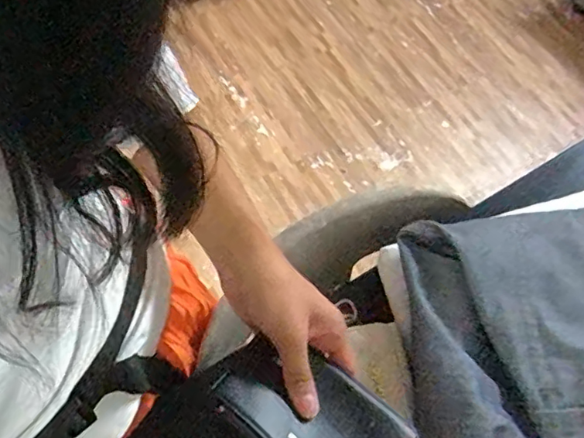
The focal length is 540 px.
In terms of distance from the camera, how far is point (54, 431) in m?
0.320

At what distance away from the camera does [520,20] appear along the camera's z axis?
1843 mm

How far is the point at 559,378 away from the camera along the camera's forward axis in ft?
1.470

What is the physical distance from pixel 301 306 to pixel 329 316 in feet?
0.099

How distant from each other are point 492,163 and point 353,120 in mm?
396

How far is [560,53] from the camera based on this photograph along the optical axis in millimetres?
1785

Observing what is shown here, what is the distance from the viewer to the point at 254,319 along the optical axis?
1.249ft

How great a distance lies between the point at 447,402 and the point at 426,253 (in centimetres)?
12.6

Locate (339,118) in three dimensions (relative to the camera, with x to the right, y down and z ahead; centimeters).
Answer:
(13.3, -29.7, 155.4)

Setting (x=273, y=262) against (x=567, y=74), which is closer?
(x=273, y=262)

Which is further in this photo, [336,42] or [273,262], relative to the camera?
[336,42]

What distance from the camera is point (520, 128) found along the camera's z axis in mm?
1604

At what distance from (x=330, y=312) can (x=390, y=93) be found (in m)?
1.322

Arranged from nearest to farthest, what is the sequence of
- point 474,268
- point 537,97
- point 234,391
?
1. point 234,391
2. point 474,268
3. point 537,97

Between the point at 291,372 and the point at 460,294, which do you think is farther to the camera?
the point at 460,294

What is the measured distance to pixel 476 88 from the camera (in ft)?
5.440

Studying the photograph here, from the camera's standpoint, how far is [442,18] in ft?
5.862

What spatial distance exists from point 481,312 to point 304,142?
3.512 feet

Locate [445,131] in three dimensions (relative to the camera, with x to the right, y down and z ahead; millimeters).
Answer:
(434, -255, 1561)

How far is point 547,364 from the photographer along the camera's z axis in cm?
45.1

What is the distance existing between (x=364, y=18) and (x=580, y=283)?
4.726 ft

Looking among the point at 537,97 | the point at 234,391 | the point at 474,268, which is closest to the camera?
the point at 234,391

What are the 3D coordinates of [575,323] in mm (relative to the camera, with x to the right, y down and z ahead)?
(232, 83, 471)
